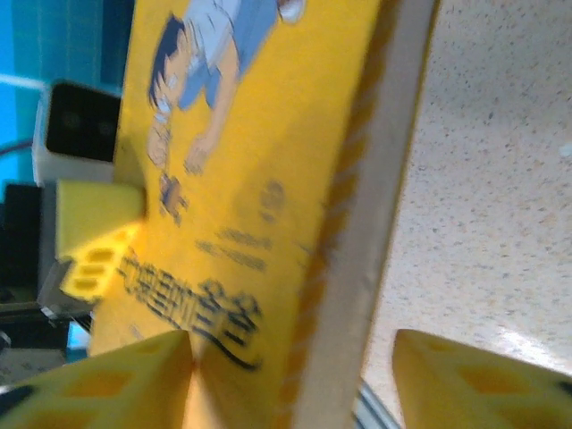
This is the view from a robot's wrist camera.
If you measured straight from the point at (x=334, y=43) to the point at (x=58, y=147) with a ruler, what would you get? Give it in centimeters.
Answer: 18.7 cm
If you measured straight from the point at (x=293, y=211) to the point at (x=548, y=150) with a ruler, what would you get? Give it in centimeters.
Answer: 24.6 cm
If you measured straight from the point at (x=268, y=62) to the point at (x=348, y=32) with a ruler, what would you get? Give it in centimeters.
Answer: 2.4 cm
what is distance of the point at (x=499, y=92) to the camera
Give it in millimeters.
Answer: 270 mm
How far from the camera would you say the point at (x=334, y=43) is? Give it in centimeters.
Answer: 6.8 cm
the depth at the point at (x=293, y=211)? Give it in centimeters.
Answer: 7.3 cm
